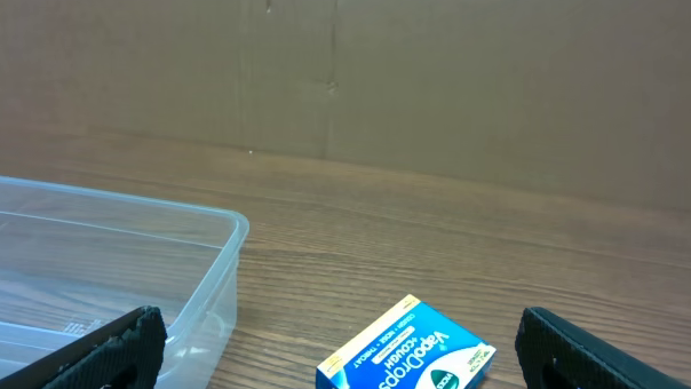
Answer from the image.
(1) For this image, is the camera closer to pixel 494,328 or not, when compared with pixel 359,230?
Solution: Yes
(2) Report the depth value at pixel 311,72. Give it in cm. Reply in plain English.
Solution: About 57.1 cm.
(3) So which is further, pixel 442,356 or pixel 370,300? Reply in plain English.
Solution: The farther one is pixel 370,300.
